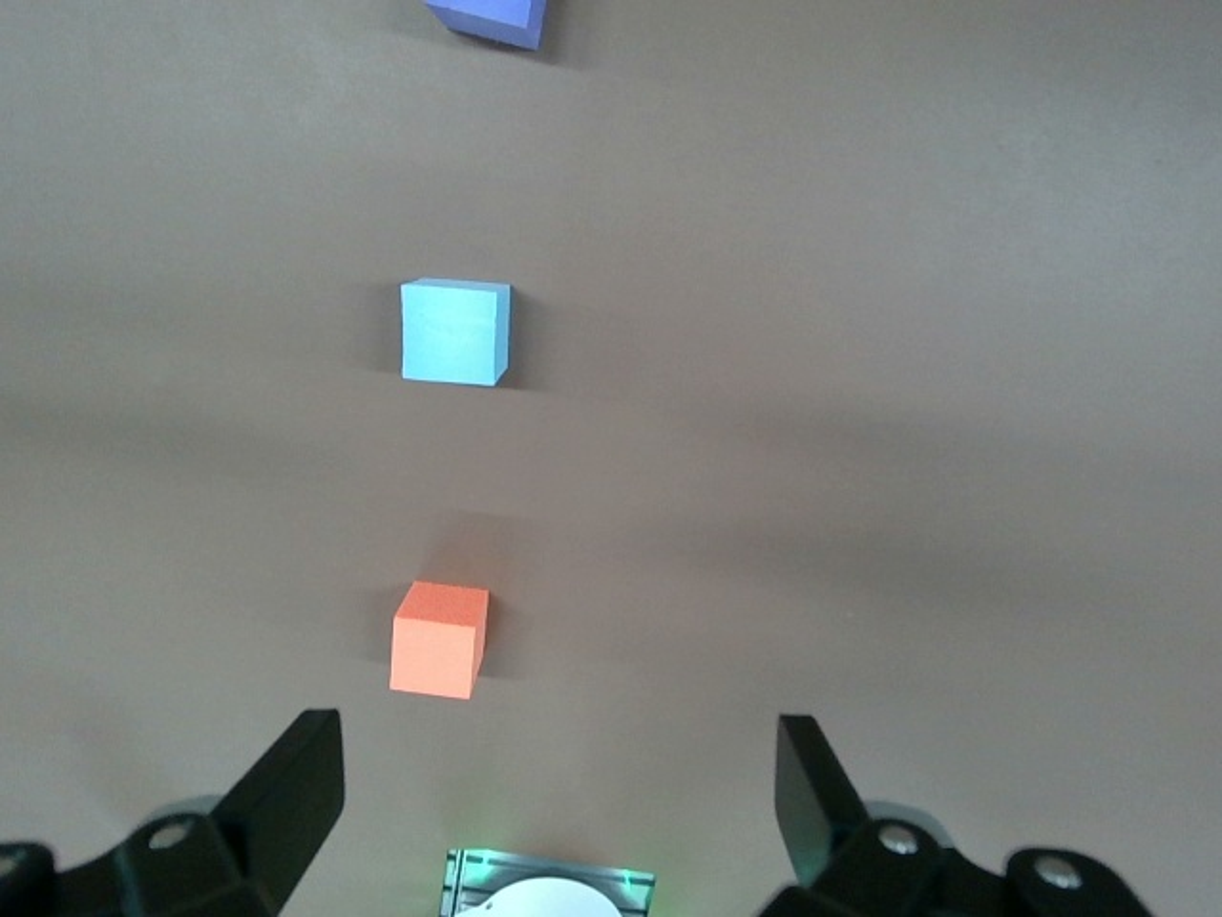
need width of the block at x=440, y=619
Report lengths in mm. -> 65
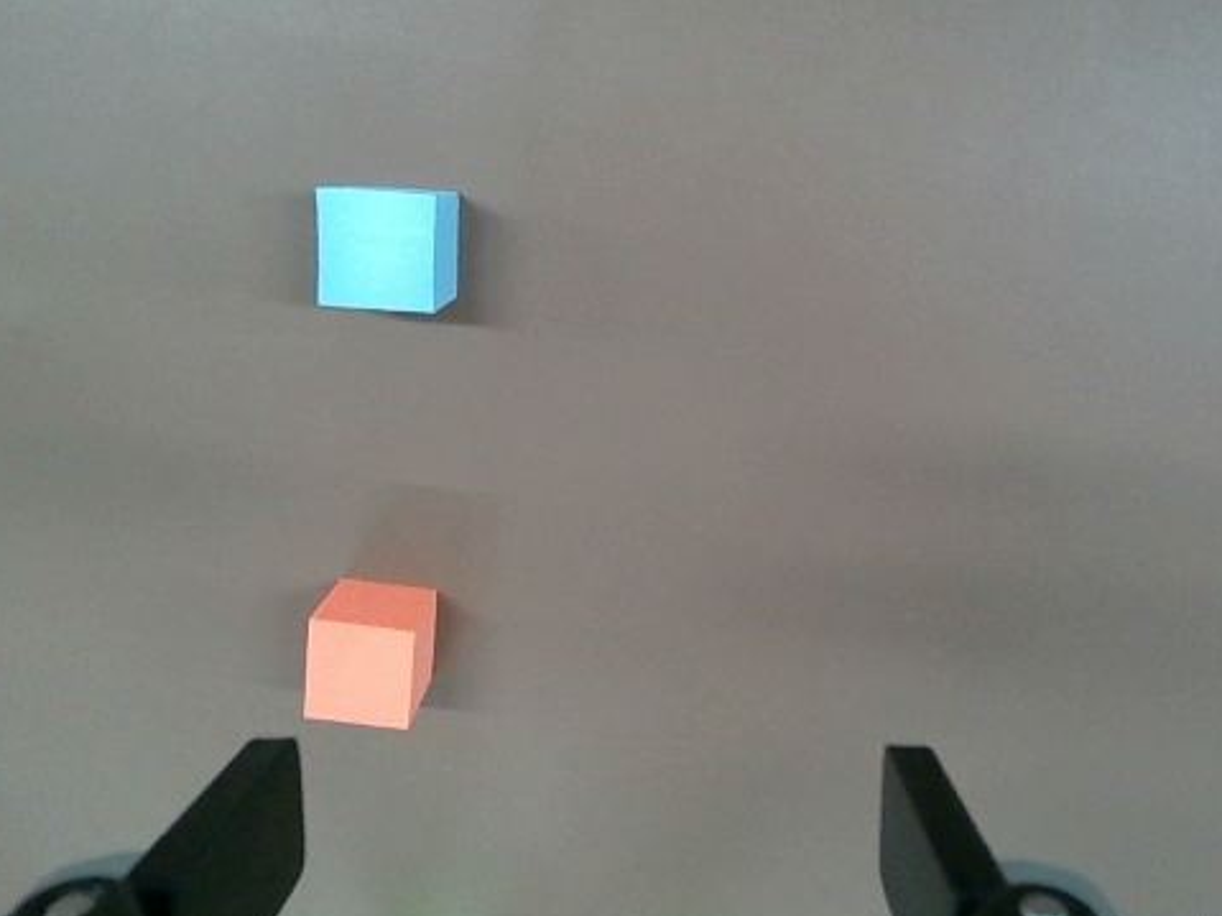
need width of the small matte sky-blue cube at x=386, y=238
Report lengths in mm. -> 70
